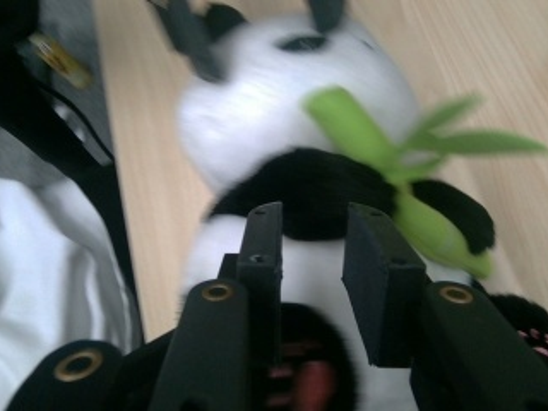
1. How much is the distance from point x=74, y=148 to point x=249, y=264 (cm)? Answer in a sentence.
As the crow flies, point x=74, y=148 to point x=249, y=264 is 54.9 centimeters.
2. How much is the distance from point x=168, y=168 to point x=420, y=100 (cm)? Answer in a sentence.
As the crow flies, point x=168, y=168 to point x=420, y=100 is 19.7 centimeters.
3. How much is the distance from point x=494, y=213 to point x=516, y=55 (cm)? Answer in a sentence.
As the crow flies, point x=494, y=213 to point x=516, y=55 is 12.1 centimeters.
